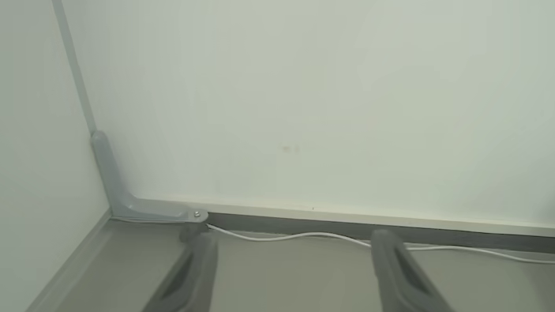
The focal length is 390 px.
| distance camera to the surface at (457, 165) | 0.76 m |
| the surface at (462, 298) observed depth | 0.69 m |
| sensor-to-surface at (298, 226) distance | 0.87 m |
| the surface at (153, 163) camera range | 0.87 m |
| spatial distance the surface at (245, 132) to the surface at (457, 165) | 0.43 m |
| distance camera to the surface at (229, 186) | 0.87 m |
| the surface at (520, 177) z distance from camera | 0.75 m |
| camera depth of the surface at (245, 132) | 0.80 m |
